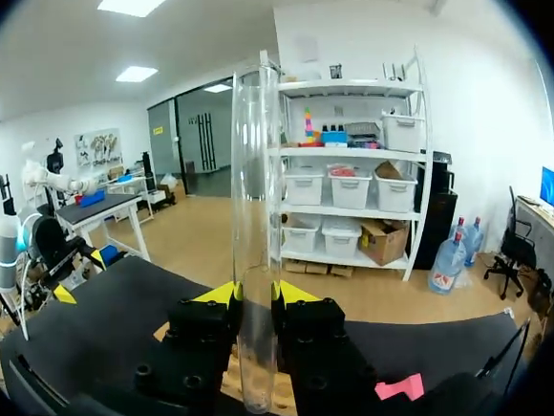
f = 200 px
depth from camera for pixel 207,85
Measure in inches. Depth: 124.7 inches.
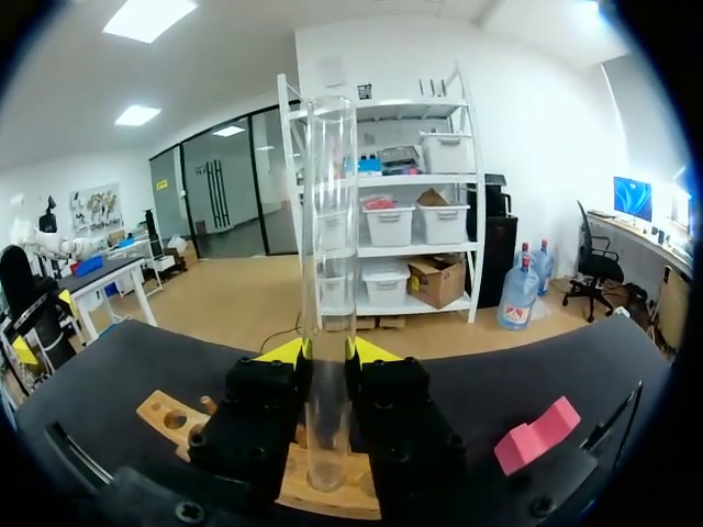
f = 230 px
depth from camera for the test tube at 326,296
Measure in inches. Depth: 3.6 inches.
